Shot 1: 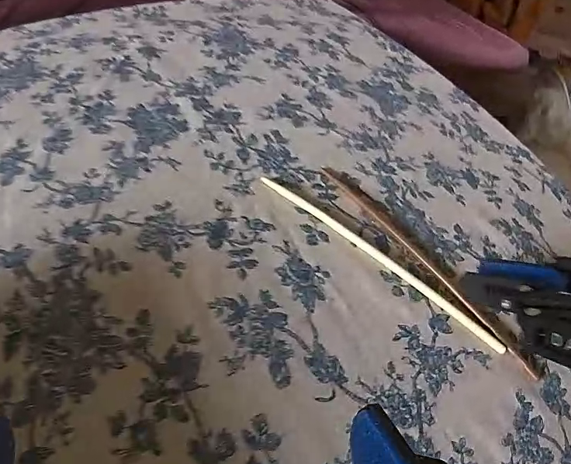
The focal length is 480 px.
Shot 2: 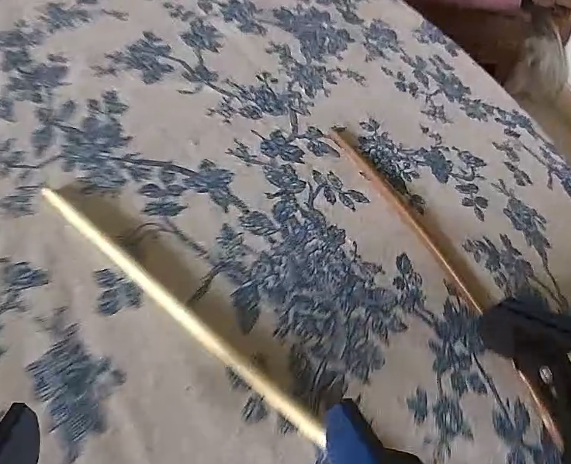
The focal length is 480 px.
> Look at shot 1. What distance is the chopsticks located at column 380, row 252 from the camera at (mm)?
297
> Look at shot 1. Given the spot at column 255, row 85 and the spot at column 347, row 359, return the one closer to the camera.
spot at column 347, row 359
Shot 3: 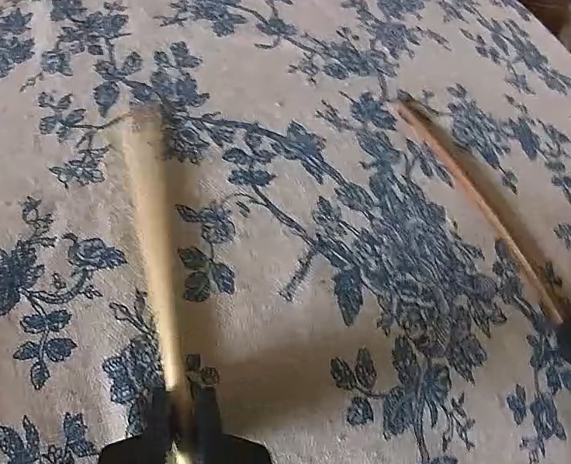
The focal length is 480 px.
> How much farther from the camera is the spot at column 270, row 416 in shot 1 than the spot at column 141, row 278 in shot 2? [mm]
53
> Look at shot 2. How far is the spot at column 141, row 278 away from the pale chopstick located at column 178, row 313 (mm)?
18
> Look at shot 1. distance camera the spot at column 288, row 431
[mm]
209
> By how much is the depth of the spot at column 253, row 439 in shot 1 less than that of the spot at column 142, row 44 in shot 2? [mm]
49
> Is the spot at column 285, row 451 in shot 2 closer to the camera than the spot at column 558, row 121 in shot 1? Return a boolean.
True
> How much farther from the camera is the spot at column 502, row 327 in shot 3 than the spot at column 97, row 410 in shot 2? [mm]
25
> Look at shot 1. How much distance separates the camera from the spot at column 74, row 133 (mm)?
339
